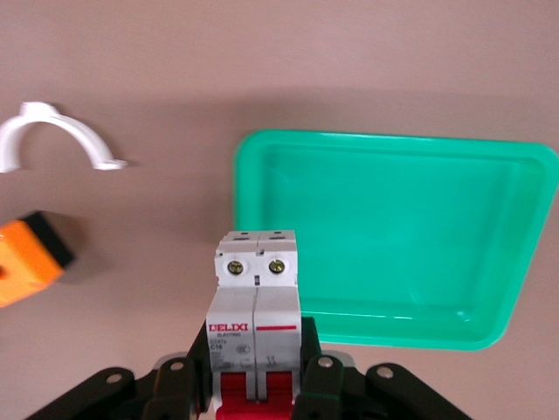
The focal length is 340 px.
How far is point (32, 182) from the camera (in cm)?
39.8
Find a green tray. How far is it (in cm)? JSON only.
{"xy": [417, 229], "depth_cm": 40.0}
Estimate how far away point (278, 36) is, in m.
0.329
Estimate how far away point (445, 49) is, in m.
0.327
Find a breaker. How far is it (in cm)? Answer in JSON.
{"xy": [253, 319], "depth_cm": 12.4}
